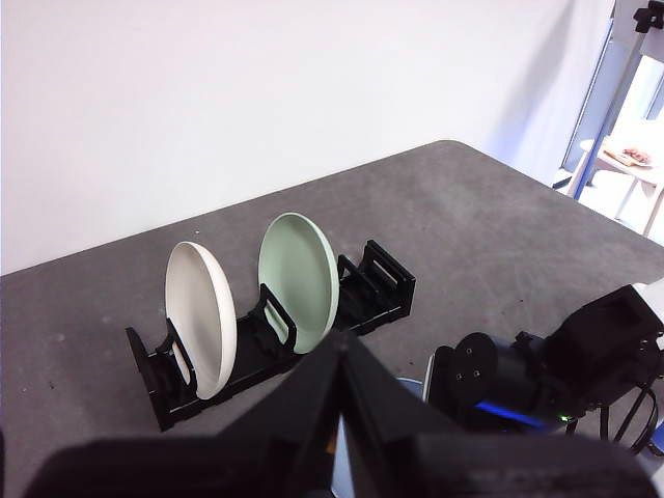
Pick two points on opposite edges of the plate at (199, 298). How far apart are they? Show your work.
Real span ≈ 18.7 cm
Opposite edges: (178, 243), (225, 383)
Span in pixels = √((225 - 178)² + (383 - 243)²) = 148 px
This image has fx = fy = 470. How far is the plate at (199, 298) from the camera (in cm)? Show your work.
Depth = focal length × real span / span in pixels = 470 × 18.7 / 148 = 59.4 cm
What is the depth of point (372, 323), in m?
0.726
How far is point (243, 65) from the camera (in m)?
0.831
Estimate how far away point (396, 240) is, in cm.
91.4
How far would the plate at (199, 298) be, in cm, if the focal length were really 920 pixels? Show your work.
Depth = focal length × real span / span in pixels = 920 × 18.7 / 148 = 116.2 cm
